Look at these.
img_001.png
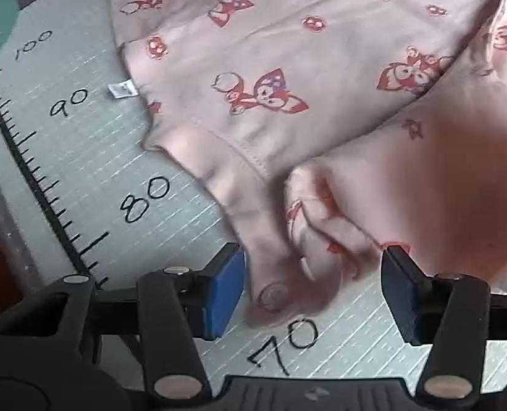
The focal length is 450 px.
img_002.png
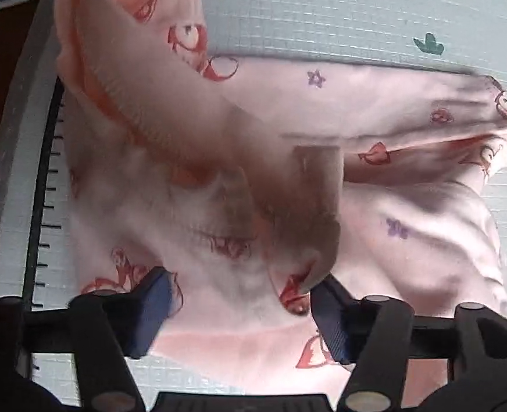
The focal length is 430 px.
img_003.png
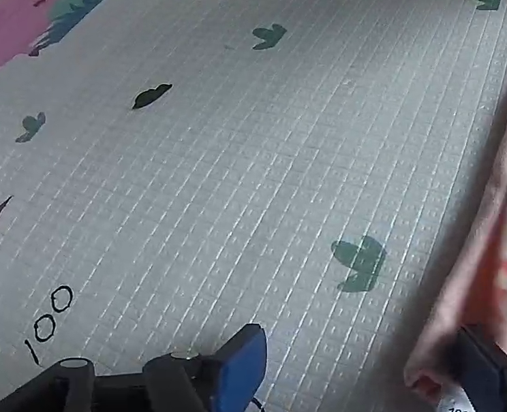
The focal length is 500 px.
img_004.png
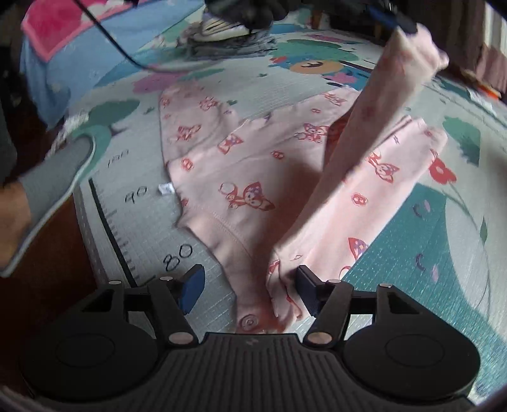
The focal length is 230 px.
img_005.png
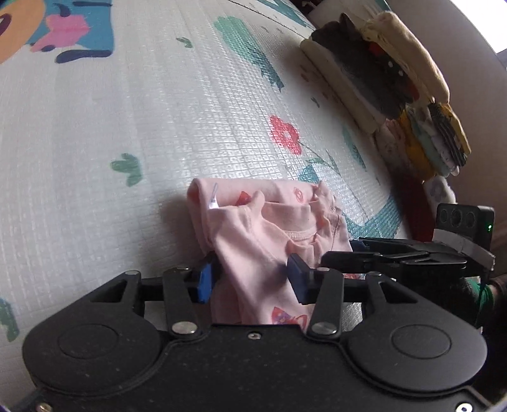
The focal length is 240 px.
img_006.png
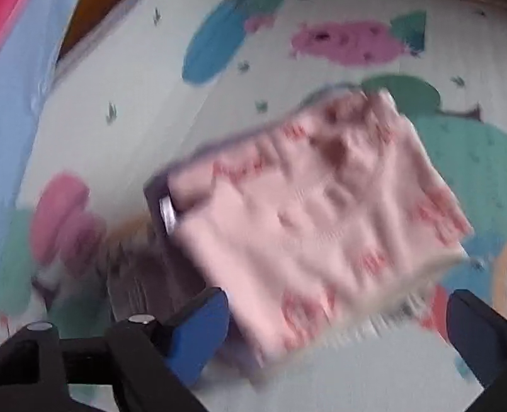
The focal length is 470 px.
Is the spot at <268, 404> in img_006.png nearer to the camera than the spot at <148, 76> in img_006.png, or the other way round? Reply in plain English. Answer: The spot at <268, 404> in img_006.png, by the look of it.
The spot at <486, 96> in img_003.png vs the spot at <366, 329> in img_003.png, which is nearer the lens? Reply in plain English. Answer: The spot at <366, 329> in img_003.png is in front.
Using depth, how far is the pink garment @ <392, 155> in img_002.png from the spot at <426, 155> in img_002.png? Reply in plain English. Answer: ~0.9 inches
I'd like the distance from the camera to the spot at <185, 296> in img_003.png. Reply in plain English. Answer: It's 7.8 inches away.
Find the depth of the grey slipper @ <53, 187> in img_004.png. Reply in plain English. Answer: 9.9 inches or so.
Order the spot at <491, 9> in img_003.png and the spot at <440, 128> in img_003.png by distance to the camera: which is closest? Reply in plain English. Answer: The closer one is the spot at <440, 128> in img_003.png.
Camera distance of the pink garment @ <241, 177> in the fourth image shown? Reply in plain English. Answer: 9.4 inches.
